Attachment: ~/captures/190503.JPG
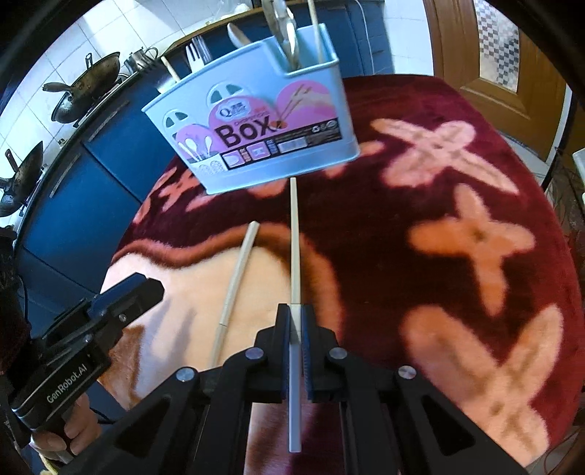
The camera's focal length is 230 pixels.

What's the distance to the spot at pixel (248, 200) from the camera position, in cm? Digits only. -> 22.0
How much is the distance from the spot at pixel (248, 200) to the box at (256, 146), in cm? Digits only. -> 5.6
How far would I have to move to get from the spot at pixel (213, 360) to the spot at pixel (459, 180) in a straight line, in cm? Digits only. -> 25.1
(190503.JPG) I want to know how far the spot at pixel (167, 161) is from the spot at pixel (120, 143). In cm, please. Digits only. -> 17.1
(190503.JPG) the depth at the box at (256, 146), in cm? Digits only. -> 19.7
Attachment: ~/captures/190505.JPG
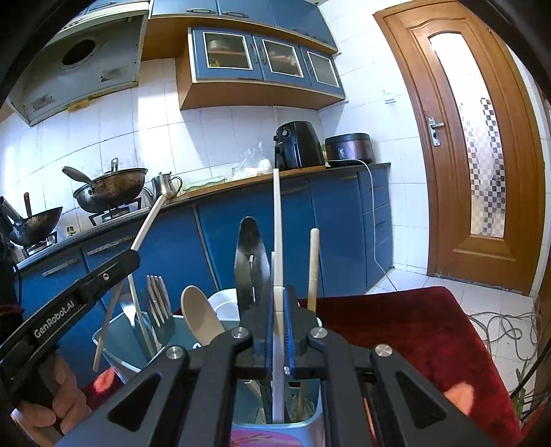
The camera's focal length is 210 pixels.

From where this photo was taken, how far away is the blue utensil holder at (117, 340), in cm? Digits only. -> 14.6
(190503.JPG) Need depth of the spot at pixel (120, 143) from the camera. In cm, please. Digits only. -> 43.2
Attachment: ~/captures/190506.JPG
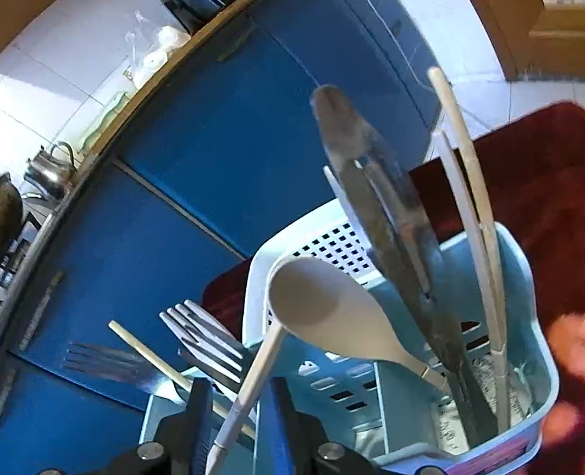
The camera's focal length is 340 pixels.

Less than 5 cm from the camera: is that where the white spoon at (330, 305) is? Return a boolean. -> False
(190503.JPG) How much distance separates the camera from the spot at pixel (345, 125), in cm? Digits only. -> 18.0
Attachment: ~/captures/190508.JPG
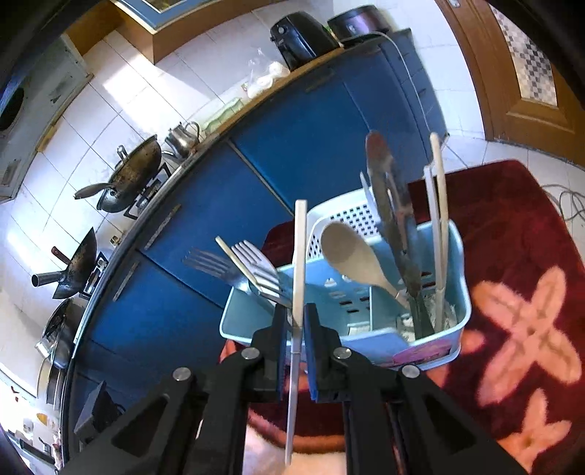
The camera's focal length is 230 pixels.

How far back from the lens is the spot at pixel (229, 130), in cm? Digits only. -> 50.7
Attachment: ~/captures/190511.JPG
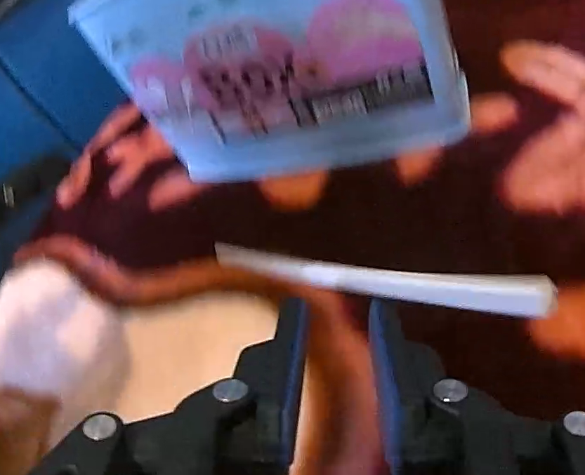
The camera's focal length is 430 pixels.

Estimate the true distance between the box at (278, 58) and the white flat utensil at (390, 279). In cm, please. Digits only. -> 11.2
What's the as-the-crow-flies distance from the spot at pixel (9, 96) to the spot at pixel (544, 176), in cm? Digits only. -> 71.3
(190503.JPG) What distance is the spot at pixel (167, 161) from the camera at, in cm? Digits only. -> 57.1
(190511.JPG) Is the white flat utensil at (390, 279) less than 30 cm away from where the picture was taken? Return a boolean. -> True
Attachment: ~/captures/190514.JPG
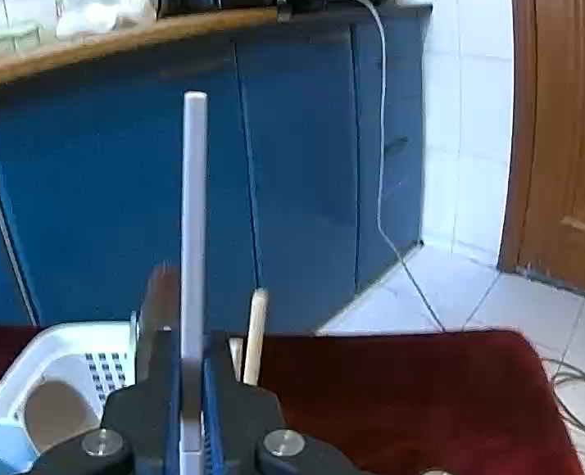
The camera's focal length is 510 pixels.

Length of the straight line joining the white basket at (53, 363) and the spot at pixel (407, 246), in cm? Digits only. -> 141.9
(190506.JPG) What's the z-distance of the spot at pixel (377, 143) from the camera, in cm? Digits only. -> 9.6
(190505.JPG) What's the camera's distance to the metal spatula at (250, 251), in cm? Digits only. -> 12.7
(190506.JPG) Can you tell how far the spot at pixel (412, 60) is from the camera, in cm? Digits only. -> 111.9
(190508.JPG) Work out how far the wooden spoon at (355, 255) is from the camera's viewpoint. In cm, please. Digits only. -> 14.2
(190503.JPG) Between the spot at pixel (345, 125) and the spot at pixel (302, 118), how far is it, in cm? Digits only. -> 4.1
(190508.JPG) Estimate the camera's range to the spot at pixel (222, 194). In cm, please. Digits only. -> 57.5
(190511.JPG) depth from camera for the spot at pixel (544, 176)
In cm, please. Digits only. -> 17.0
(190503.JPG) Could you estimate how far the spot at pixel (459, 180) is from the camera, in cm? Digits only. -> 15.1
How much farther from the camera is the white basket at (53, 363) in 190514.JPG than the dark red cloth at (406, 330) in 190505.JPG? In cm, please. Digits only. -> 7.3
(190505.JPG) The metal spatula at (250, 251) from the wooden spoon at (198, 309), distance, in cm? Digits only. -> 5.3
